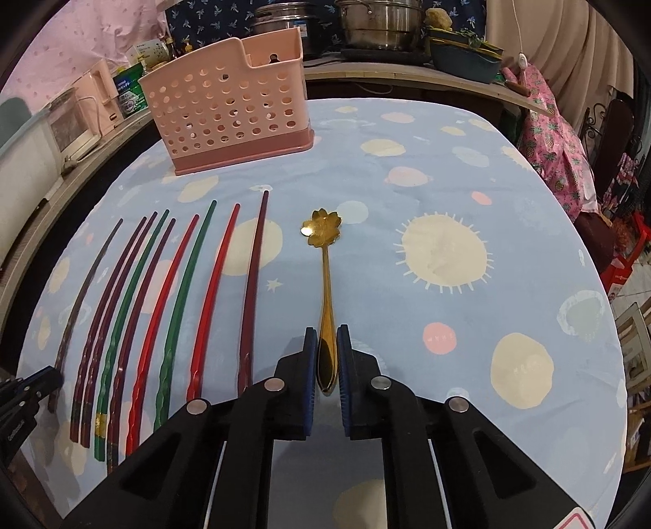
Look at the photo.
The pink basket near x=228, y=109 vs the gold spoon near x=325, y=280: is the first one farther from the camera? Yes
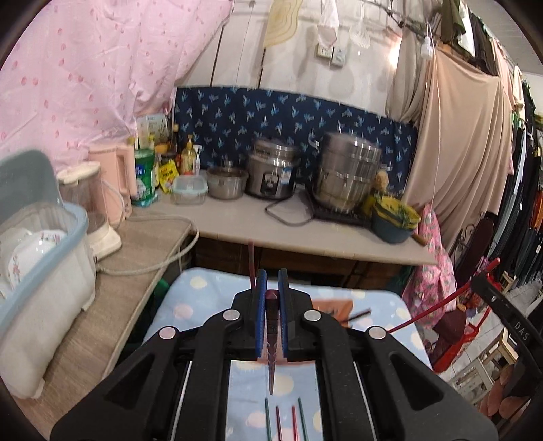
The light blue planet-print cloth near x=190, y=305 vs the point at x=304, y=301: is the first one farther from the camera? Yes
